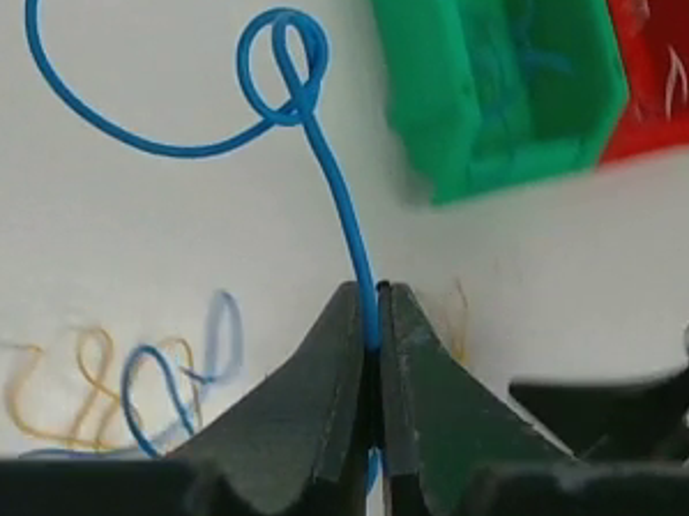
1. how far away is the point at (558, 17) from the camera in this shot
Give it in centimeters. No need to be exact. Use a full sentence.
The distance between the lens and the point at (558, 17) is 54 centimeters.
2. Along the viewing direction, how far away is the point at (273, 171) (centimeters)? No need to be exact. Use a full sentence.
Along the camera's viewing axis, the point at (273, 171) is 50 centimeters out.
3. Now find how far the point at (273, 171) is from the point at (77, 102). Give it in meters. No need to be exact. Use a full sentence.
Taking depth into account, the point at (77, 102) and the point at (273, 171) are 0.11 meters apart.
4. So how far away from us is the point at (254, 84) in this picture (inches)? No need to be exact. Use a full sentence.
The point at (254, 84) has a depth from the camera of 20 inches.
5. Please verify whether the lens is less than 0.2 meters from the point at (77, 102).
No
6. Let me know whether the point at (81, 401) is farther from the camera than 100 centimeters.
No
